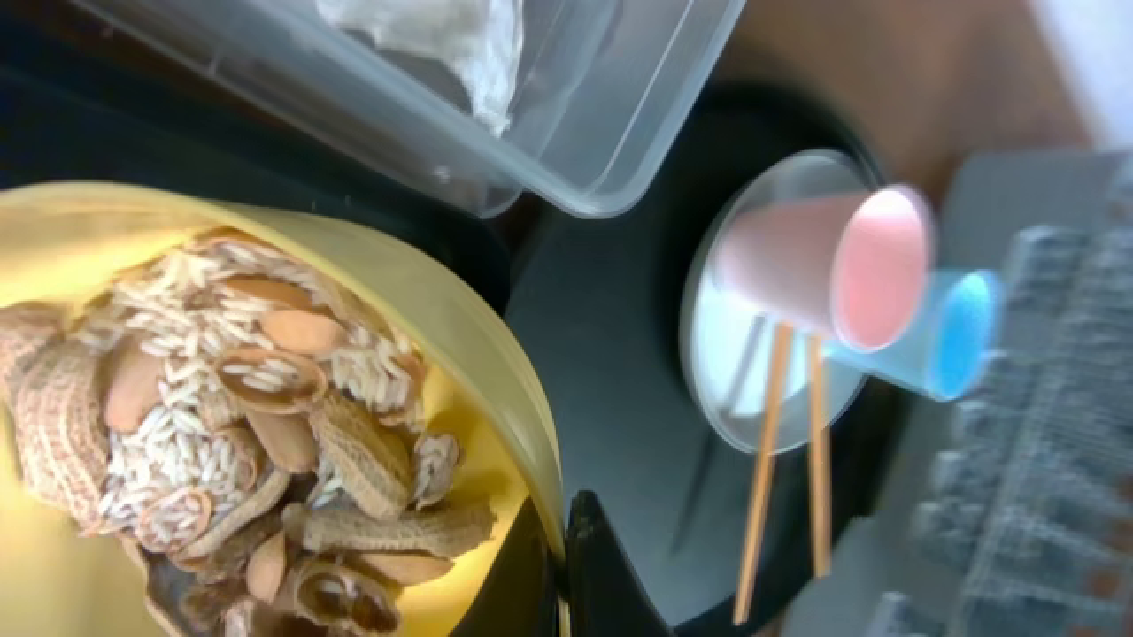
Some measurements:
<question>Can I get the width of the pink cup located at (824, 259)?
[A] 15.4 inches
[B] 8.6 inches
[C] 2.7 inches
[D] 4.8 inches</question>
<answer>[C] 2.7 inches</answer>
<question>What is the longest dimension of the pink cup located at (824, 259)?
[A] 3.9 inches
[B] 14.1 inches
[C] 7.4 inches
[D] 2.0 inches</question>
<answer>[A] 3.9 inches</answer>
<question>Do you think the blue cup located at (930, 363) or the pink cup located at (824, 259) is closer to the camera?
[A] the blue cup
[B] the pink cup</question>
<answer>[B] the pink cup</answer>
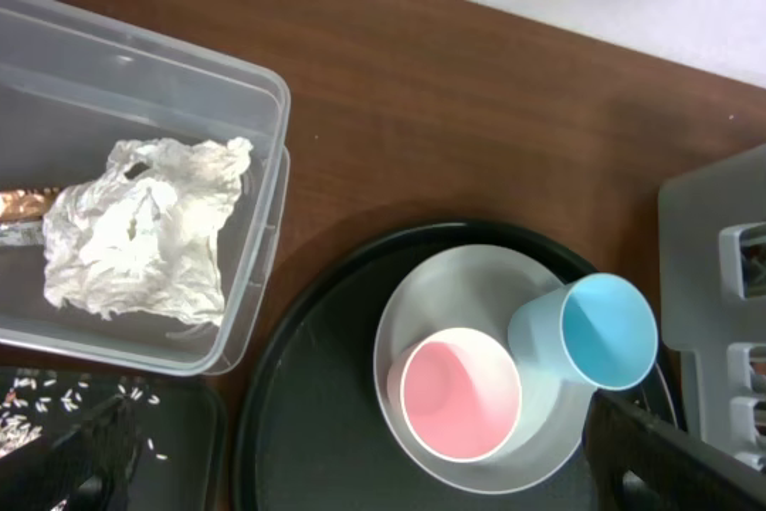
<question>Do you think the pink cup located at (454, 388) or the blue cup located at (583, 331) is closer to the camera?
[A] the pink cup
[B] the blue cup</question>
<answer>[A] the pink cup</answer>
